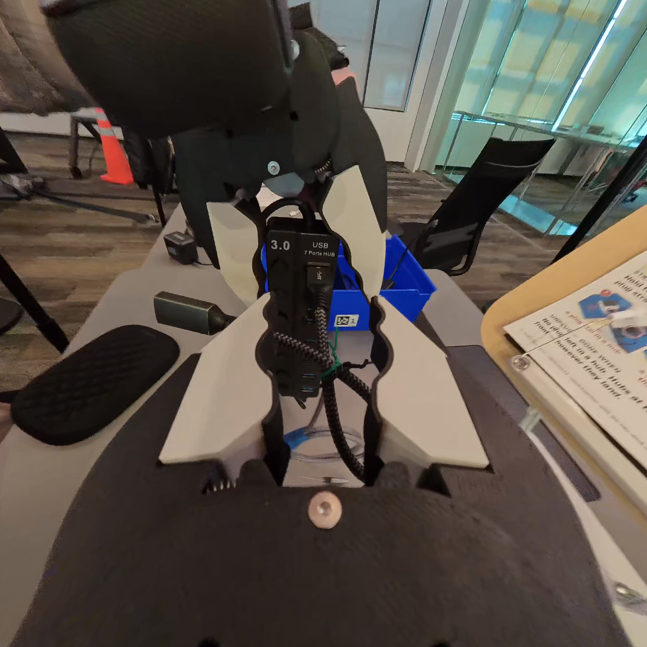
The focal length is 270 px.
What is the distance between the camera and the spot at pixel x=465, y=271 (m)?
~1.492 meters

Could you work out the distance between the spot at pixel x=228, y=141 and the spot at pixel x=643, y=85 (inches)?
~291.5 inches

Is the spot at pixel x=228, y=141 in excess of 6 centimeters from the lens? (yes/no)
yes

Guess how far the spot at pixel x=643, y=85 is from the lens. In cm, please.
~421.1 centimeters

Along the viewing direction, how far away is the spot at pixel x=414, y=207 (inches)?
~130.5 inches

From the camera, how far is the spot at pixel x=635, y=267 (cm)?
~23.1 centimeters

